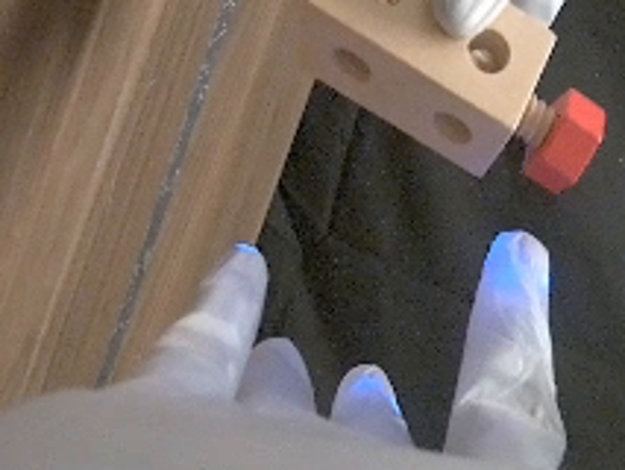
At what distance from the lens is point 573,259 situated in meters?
0.659

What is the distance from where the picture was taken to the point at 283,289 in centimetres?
69.3

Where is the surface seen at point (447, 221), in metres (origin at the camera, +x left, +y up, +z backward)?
(-0.143, 0.011, -0.670)

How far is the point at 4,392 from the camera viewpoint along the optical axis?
0.348 meters

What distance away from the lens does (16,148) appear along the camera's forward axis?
295 mm

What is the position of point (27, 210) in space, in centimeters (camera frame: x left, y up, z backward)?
(11.7, 0.7, -31.6)

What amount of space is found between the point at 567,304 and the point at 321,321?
10.29 inches

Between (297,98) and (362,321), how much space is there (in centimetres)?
21.0

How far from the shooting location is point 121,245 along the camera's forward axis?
1.349 feet

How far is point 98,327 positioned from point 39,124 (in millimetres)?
148

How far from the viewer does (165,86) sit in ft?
1.288

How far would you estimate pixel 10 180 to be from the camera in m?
0.298

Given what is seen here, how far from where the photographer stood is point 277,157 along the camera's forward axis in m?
0.644
